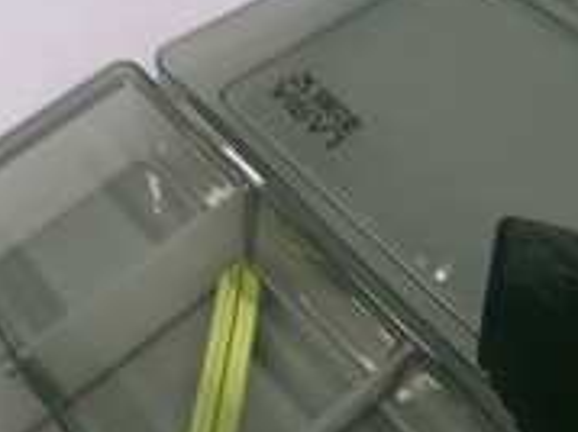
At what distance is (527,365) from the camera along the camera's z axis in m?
0.087

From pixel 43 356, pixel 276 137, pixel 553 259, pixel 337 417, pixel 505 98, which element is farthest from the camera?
pixel 505 98

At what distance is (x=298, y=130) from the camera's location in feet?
0.654

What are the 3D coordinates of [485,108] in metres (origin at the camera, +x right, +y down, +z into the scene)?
(0.056, -0.032, 0.220)

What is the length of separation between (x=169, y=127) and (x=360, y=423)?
8.7 cm

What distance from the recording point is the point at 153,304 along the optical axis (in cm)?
16.7

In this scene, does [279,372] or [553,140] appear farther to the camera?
[553,140]

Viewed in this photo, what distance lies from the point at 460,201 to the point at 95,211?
10.2 cm

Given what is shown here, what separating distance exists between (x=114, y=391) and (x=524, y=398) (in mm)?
114

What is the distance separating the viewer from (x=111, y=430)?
0.557 feet

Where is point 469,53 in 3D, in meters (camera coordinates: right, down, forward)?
(0.054, -0.050, 0.227)

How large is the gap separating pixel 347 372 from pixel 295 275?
0.090 ft

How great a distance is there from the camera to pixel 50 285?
0.614 ft

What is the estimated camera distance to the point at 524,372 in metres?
0.087

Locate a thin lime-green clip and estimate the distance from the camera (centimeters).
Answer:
[217,385], 17.2 centimeters

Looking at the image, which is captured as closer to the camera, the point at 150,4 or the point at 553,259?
the point at 553,259

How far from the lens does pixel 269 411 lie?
0.577 ft

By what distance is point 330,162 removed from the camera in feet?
0.651
